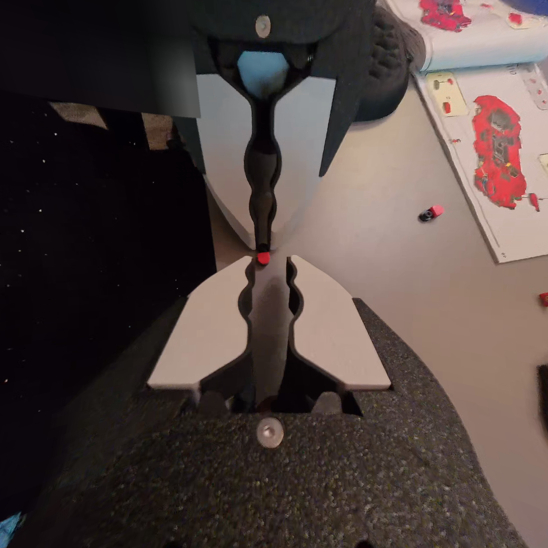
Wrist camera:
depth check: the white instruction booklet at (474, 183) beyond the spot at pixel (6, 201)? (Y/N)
Y
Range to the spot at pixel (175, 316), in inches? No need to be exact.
3 in or so.
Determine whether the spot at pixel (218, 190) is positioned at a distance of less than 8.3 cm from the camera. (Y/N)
N
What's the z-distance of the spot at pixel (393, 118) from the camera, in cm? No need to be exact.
The camera is 20 cm from the spot at pixel (393, 118).
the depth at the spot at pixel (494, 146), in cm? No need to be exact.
Somewhere near 20 cm.
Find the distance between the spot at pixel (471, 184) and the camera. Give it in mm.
I'd estimate 184 mm.
